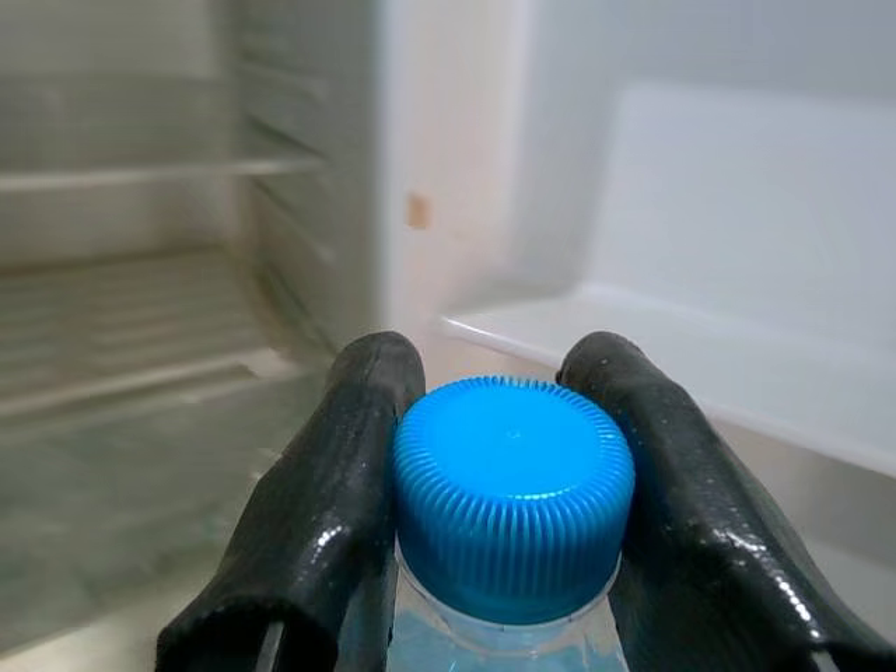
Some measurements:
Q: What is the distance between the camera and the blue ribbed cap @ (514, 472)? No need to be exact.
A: 7 cm
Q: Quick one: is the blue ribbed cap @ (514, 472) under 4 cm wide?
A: yes
